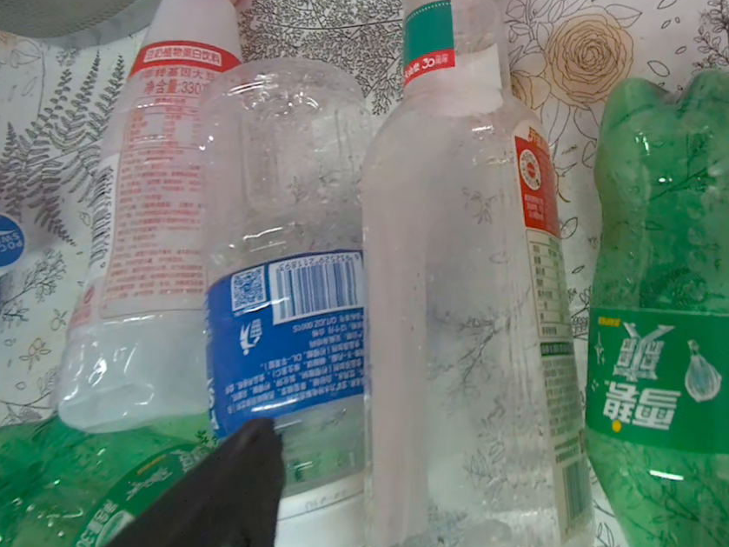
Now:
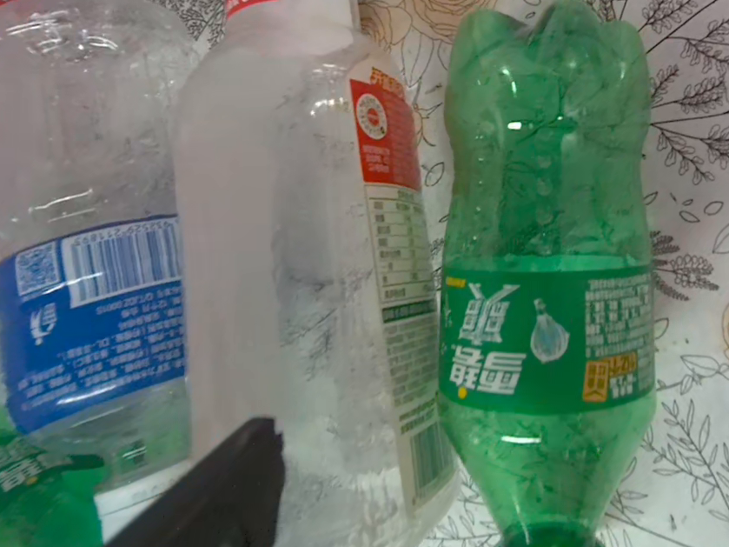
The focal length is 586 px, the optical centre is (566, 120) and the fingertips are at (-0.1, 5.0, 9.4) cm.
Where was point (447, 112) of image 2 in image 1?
[597, 168]
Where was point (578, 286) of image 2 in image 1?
[728, 331]
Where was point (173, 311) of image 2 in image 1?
[351, 335]
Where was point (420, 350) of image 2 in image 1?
[567, 388]
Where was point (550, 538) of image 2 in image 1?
out of view
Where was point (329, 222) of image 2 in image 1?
[473, 267]
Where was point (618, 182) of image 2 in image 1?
out of view
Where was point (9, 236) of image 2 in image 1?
[223, 260]
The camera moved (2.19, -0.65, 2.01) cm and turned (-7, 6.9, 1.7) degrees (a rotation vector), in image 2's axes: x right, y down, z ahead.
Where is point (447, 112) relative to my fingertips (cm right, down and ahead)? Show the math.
Same point in image 1: (597, 168)
Lens distortion: small
Corrected for the turn = (597, 168) rotated by (7, -6.9, -1.7) degrees = (527, 96)
Shift in x = 527 − 447 = 80 px
Pixels from centre = 527 − 566 = -39 px
Depth = (focal length × move right − pixels from centre × move ahead) ÷ shift = (586 × 2.19 − (-39) × 2.01) ÷ 80 = (1283.34 − (-78.39)) ÷ 80 = 1361.73 ÷ 80 = 17.0 cm
Right of the camera = (x − centre x) × depth ÷ focal length = (447 − 566) × 17.0 ÷ 586 = -3.5 cm
Down from the camera = (y − centre y) × depth ÷ focal length = (112 − 120) × 17.0 ÷ 586 = -0.2 cm
From the fingertips = (right, down, depth) − fingertips = (-3.5, -0.2, 17.0) − (-0.1, 5.0, 9.4) = (-3.4, -5.2, 7.6) cm
Between the fingers? no
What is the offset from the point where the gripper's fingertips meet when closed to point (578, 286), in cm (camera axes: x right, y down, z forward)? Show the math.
Same point in image 1: (728, 331)
Lens distortion: small
Corrected for the turn = (728, 331) rotated by (7, -6.9, -1.7) degrees = (655, 245)
Shift in x = 655 − 578 = 77 px
Pixels from centre = 655 − 566 = 89 px
Depth = (focal length × move right − pixels from centre × move ahead) ÷ shift = (586 × 2.19 − 89 × 2.01) ÷ 77 = (1283.34 − 178.89) ÷ 77 = 1104.45 ÷ 77 = 14.3 cm
Right of the camera ≈ 0.3 cm
Down from the camera ≈ 3.8 cm
From the fingertips = (right, down, depth) − fingertips = (0.3, 3.8, 14.3) − (-0.1, 5.0, 9.4) = (0.4, -1.2, 4.9) cm
Between the fingers? no
